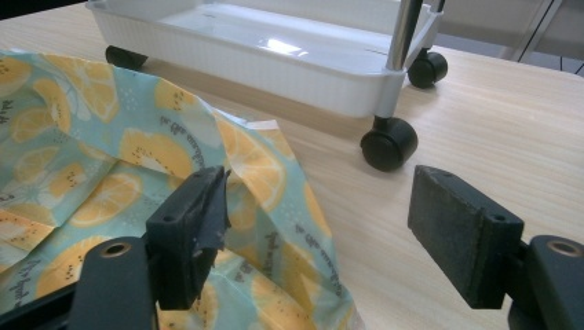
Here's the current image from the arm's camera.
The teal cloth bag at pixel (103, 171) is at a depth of 21.4 cm.
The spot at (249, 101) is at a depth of 30.9 cm.
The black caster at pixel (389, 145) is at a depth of 21.7 cm.
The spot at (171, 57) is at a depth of 27.9 cm.
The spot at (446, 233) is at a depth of 8.3 cm.
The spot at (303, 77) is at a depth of 21.9 cm.
